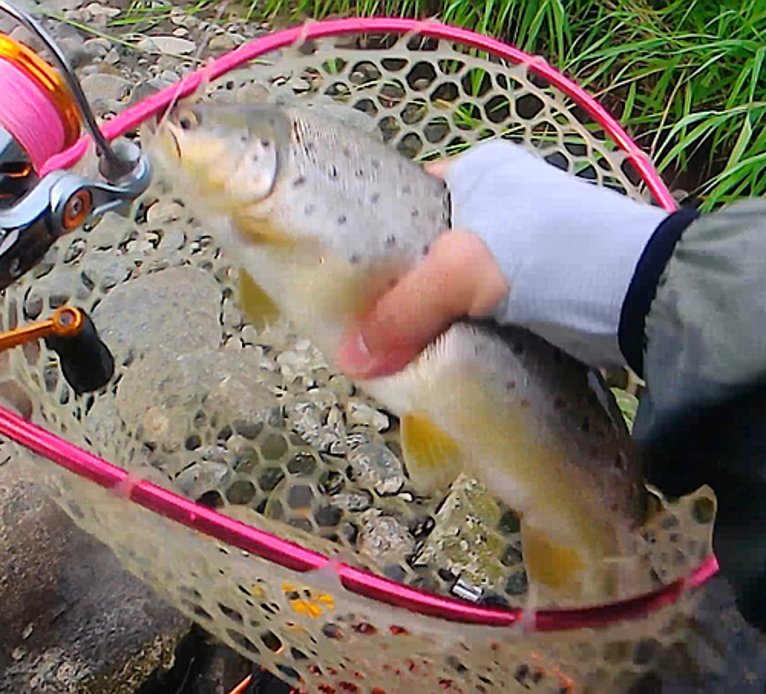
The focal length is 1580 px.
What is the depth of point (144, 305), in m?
0.86
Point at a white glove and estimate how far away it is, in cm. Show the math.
Location: (553, 245)
Endpoints: (475, 147), (624, 365)
Span in pixels = sqrt((624 - 475)^2 + (365 - 147)^2) = 264 px
Real span ≈ 10.6 cm
Distance = focal length * real span / span in pixels = 1580 * 10.6 / 264 = 63.4 cm
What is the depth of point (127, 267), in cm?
85.9
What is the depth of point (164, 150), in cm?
69.2
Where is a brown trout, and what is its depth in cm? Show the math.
Location: (458, 385)
Endpoints: (201, 104), (628, 555)
Span in pixels = sqrt((628 - 201)^2 + (555 - 104)^2) = 621 px
Real span ≈ 27.0 cm
Distance = focal length * real span / span in pixels = 1580 * 27.0 / 621 = 68.7 cm
